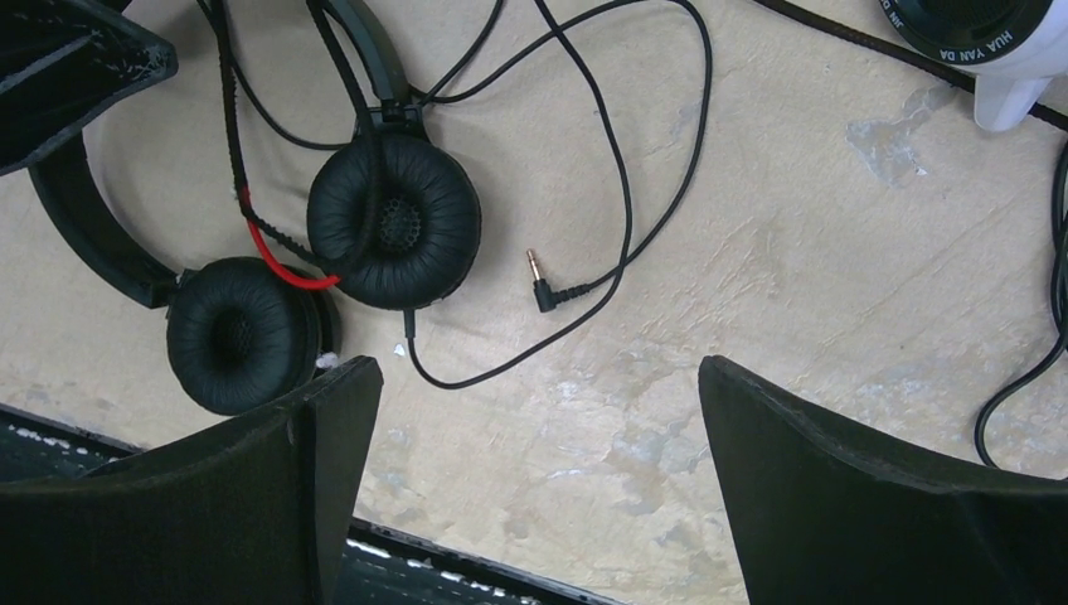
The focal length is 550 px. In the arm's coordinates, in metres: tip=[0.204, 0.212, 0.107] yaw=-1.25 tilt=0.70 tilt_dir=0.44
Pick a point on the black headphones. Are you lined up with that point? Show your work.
Black headphones: at (253, 327)
Where the gripper would land if lowered vertically: (563, 302)
Offset right in the image ~ -0.125 m
Offset up in the image ~ -0.005 m
Image right, in the arm's axes = (cos(yaw), sin(yaw)) = (cos(-1.25), sin(-1.25)) = (0.315, -0.949)
Image up, in the arm's axes = (-sin(yaw), cos(yaw)) = (0.949, 0.315)
Move = offset right * image right + offset up * image up = -0.125 * (0.315, -0.949) + (-0.005) * (0.949, 0.315) = (-0.044, 0.117) m
New position = tip + move = (0.204, 0.212) + (-0.044, 0.117) = (0.160, 0.329) m
Length of the move = sqrt((-0.044)**2 + 0.117**2) = 0.125 m
Lined up (within 0.02 m)? 0.125 >= 0.02, so no
